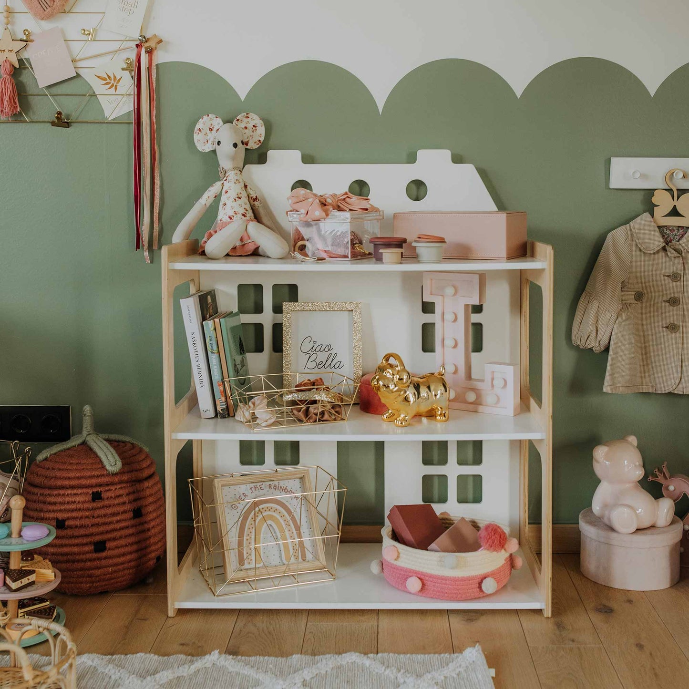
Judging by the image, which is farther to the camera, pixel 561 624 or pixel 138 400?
pixel 138 400

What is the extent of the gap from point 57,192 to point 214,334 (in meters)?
0.60

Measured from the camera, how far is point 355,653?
1597mm

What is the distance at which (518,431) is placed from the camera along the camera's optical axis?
5.70 ft

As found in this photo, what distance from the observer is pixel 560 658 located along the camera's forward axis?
1593 millimetres

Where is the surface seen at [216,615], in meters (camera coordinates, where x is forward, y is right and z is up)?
(1.78, -0.29, -0.62)

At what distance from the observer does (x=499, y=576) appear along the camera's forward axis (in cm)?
179

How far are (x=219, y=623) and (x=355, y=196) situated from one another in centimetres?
105

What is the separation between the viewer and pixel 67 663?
1247mm

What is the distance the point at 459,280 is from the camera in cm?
193

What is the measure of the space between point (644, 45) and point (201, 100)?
1.11m

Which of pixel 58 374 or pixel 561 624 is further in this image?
pixel 58 374

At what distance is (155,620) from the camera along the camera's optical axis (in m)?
1.75

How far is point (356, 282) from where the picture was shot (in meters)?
2.00

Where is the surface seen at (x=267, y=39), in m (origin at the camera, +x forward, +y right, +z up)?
(1.93, -0.19, 0.76)

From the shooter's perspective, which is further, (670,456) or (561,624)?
(670,456)

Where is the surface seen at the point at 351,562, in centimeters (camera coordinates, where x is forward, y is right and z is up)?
(197, 2, -55)

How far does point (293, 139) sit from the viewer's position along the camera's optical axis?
6.45 feet

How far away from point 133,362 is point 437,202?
0.90m

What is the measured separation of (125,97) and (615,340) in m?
1.38

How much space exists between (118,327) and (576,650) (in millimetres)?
1355
